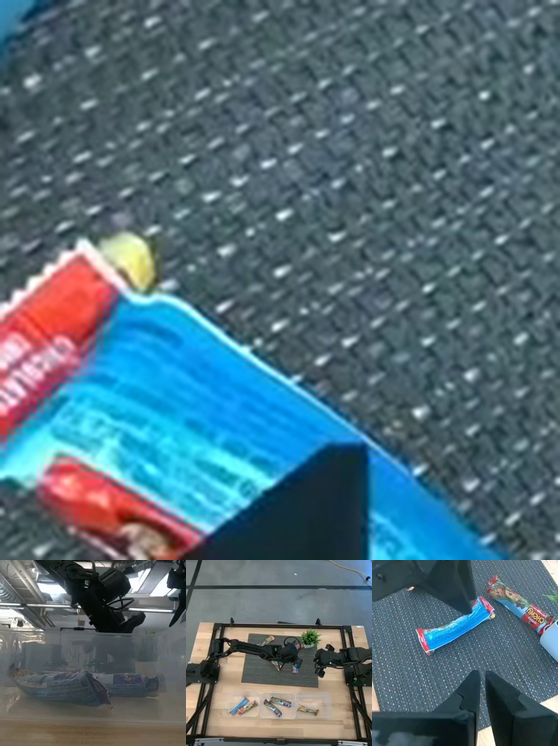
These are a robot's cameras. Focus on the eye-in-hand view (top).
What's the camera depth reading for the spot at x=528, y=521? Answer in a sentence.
The distance from the camera to the spot at x=528, y=521 comes out to 17.8 centimeters.
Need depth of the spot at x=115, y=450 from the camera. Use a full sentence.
The camera is separated from the spot at x=115, y=450 by 14.4 centimeters.
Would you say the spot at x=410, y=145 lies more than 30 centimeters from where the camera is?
no
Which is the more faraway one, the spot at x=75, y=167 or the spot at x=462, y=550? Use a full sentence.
Of the spot at x=75, y=167 and the spot at x=462, y=550, the more distant from the viewpoint is the spot at x=75, y=167.
